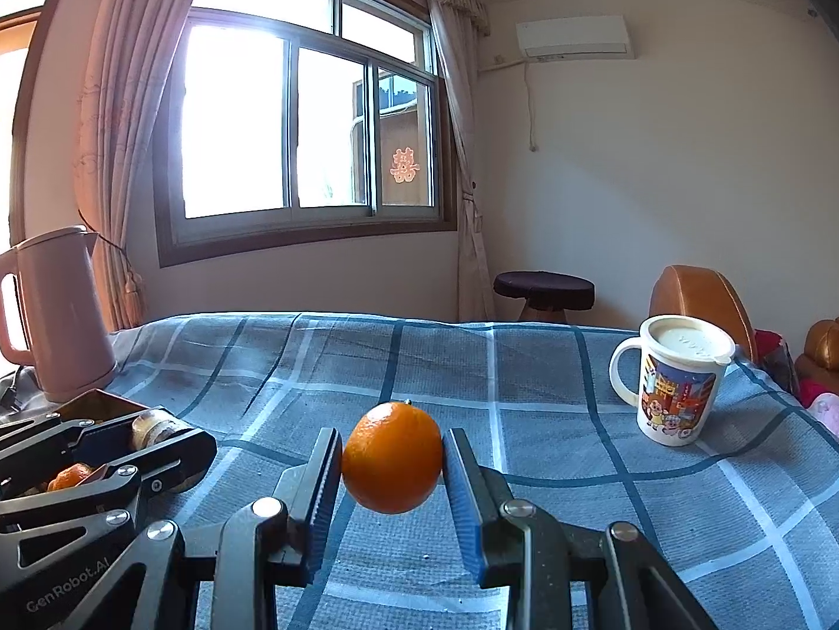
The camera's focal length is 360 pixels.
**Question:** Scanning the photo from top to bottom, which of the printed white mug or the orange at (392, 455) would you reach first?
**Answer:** the printed white mug

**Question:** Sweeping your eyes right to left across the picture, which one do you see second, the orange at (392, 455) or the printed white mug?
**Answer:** the orange

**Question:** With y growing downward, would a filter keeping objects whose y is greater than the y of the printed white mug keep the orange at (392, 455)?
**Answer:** yes

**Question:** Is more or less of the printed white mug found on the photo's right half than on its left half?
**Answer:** more

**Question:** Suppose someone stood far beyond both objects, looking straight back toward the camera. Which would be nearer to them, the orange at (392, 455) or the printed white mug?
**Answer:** the printed white mug

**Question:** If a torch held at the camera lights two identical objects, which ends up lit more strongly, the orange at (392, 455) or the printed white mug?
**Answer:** the orange

